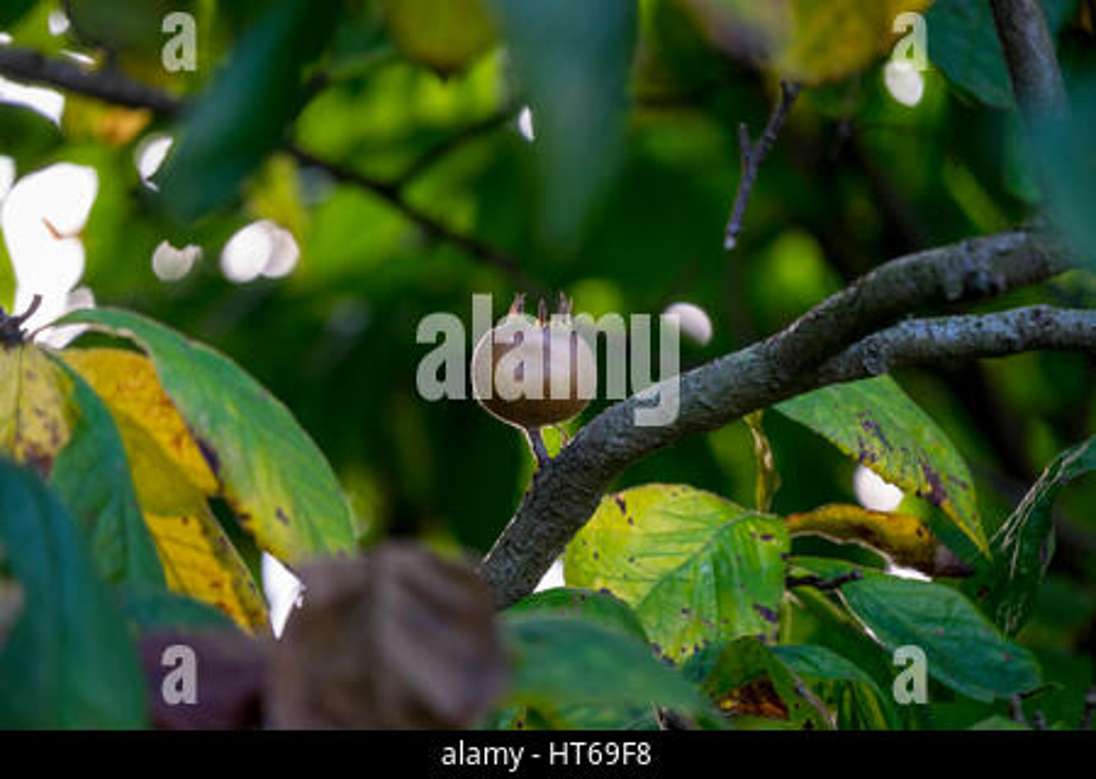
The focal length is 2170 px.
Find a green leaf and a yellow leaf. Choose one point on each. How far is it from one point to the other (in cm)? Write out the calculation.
Green leaf: pixel (244, 441), depth: about 49.8 cm
Yellow leaf: pixel (171, 485), depth: about 51.5 cm
Difference in the image plane: about 2.3 cm
Depth difference = 51.5 - 49.8 = 1.7 cm
Total distance = sqrt(difference in the image plane^2 + depth difference^2) = sqrt(2.3^2 + 1.7^2) = 2.9 cm
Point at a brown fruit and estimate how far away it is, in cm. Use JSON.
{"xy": [534, 371], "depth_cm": 62.2}
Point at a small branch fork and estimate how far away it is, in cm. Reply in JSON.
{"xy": [756, 157], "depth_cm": 59.0}
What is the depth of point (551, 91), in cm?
34.9
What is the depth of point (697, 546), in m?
0.621
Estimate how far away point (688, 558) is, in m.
0.617
